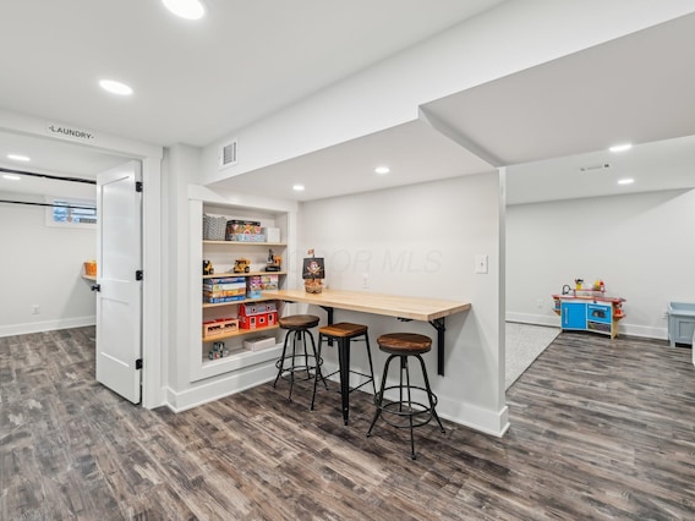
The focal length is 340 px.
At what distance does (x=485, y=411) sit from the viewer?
2.46 metres

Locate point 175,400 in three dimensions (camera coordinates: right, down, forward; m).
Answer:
(-1.45, 1.19, 2.94)

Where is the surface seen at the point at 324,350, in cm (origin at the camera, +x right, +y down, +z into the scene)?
(-23, 96, 362)

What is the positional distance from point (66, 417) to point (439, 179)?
3582 millimetres

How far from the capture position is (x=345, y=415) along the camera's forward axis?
260 centimetres

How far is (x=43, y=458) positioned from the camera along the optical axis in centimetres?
229

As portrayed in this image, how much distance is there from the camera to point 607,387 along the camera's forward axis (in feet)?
10.6

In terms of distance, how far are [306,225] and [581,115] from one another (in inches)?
111

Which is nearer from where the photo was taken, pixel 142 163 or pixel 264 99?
pixel 264 99

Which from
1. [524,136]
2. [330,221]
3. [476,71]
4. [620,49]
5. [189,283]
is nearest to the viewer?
[620,49]

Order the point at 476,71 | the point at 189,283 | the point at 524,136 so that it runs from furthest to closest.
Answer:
1. the point at 189,283
2. the point at 524,136
3. the point at 476,71

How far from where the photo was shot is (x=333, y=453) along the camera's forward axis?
222cm

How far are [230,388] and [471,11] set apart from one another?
3334 mm

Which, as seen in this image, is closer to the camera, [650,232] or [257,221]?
[257,221]

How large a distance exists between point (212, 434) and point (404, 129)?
8.04 feet

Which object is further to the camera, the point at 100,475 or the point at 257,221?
the point at 257,221

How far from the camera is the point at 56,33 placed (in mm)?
1514

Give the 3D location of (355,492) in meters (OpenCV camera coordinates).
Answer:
(0.05, 1.27, 1.85)

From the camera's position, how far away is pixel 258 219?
389 centimetres

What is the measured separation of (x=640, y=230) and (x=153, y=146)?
262 inches

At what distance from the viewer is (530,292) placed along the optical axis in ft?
20.5

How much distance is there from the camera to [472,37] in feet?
4.32

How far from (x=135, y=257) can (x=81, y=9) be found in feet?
6.81
